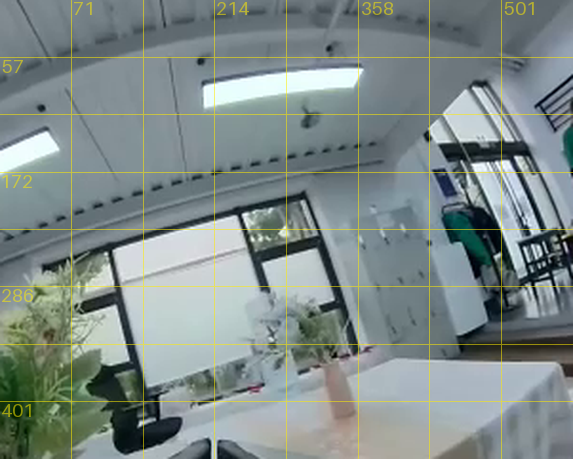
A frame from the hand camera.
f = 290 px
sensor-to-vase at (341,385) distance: 0.6 meters
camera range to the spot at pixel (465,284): 3.2 meters
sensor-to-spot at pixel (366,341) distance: 3.3 meters
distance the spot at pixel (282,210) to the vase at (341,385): 3.3 meters
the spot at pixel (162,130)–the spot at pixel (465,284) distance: 3.6 meters
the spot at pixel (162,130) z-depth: 2.4 meters
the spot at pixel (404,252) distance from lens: 3.2 meters
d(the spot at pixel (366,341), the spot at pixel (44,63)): 3.9 meters
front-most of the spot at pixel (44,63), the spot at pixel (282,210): the spot at pixel (44,63)
